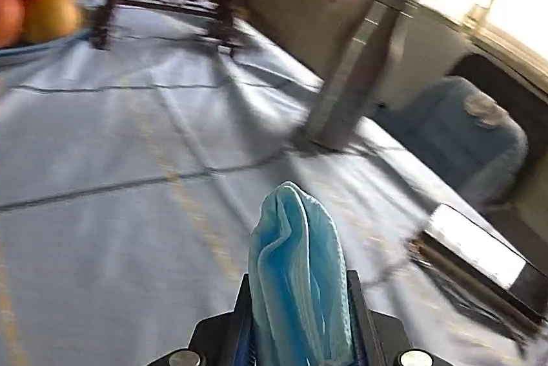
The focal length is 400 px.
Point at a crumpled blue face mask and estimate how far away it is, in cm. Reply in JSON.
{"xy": [298, 282], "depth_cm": 9.8}
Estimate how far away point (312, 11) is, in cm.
157.7
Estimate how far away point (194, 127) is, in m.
0.402
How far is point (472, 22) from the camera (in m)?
1.108
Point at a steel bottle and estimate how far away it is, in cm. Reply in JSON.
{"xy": [359, 69], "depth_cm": 43.3}
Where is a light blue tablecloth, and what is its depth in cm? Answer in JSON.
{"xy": [11, 192], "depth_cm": 23.5}
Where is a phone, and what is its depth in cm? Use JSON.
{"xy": [482, 263], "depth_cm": 37.1}
